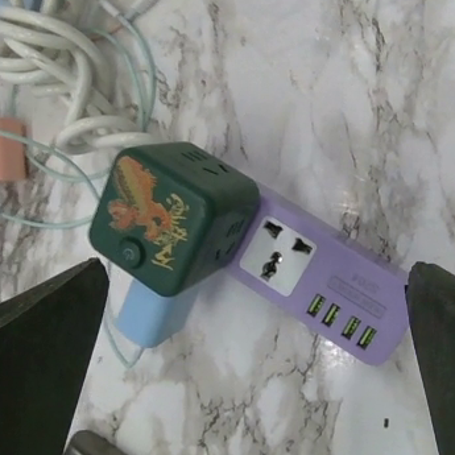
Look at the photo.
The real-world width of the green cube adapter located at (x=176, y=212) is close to 7 centimeters.
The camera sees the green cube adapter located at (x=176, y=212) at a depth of 23 centimeters.
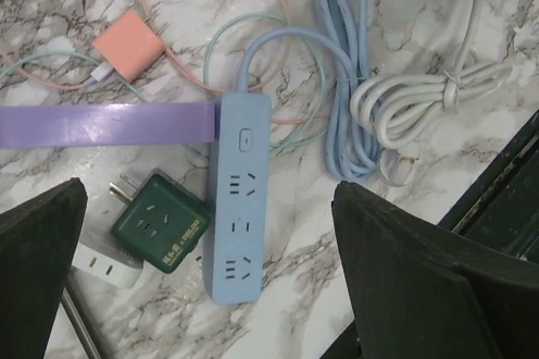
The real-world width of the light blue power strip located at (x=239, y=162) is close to 5 centimeters.
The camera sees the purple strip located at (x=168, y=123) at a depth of 32 centimeters.
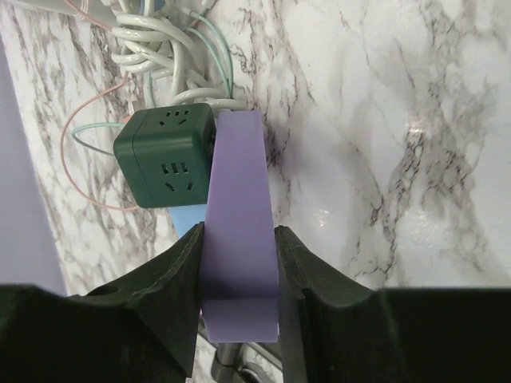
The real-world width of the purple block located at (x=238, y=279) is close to 3 centimeters.
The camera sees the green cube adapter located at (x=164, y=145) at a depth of 19 centimeters.
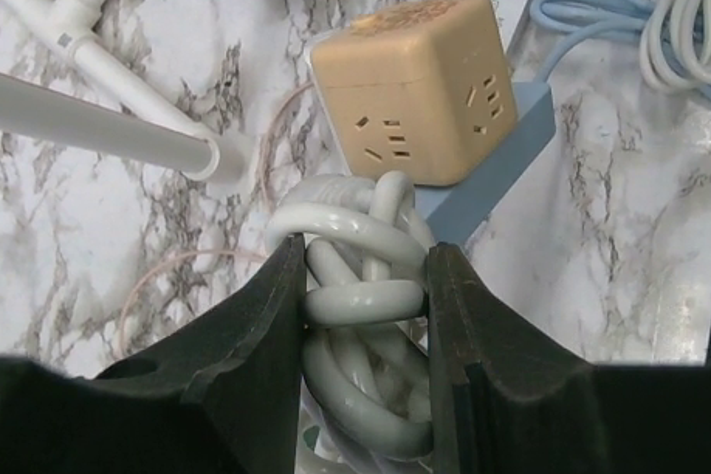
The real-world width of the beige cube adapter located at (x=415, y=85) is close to 7 centimeters.
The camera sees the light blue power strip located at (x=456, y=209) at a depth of 23 centimeters.
